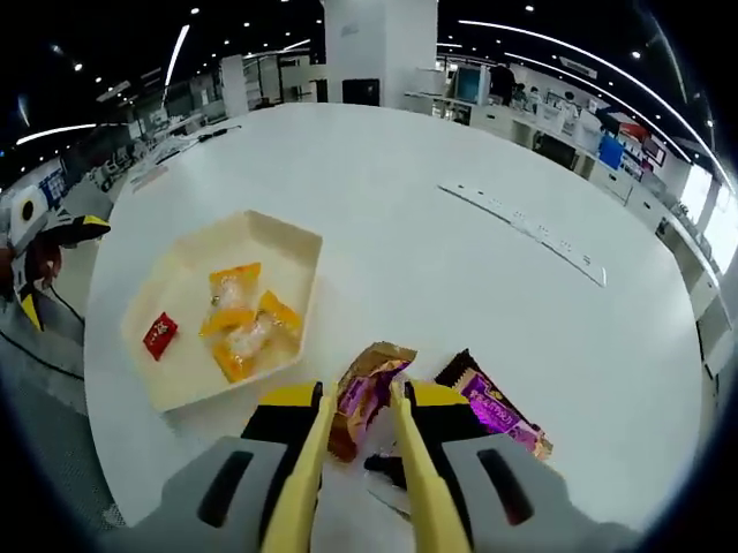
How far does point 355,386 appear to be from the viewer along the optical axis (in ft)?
0.424

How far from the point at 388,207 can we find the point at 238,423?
28.7cm

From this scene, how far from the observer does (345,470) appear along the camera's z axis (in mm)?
116

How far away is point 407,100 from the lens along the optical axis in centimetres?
234.1

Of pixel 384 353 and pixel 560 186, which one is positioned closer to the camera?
pixel 384 353

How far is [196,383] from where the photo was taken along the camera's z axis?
14.4cm

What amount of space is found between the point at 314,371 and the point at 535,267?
0.257 m

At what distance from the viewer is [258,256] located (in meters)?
0.238

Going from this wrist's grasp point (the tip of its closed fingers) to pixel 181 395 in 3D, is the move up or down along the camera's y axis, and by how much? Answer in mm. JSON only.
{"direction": "down", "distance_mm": 38}

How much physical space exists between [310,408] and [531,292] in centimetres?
23.4

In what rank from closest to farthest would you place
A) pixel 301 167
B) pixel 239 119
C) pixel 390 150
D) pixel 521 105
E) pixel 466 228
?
pixel 466 228, pixel 301 167, pixel 390 150, pixel 239 119, pixel 521 105

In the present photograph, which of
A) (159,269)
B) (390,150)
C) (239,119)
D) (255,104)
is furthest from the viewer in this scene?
(255,104)

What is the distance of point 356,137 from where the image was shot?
54.6cm

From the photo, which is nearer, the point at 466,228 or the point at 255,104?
the point at 466,228

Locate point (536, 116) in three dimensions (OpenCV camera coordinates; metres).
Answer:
(1.425, -1.339, 1.309)

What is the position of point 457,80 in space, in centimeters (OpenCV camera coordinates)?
(87.4, -188.4, 162.5)

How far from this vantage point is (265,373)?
131 mm

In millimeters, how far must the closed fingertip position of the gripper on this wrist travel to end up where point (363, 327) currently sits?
65

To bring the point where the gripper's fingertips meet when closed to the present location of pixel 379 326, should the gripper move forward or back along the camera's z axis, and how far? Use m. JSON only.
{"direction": "forward", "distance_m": 0.062}

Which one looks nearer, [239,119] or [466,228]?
[466,228]

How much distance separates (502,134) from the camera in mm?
1616

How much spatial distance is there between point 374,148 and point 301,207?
0.279 meters

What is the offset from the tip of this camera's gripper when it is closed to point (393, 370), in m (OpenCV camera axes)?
(0.005, -0.004, 0.001)

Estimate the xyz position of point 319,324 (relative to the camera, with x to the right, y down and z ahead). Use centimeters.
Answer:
(-3.6, 3.7, 19.2)

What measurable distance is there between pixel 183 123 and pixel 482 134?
18.310ft

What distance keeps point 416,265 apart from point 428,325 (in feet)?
0.223

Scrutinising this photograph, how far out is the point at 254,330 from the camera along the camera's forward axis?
156 millimetres
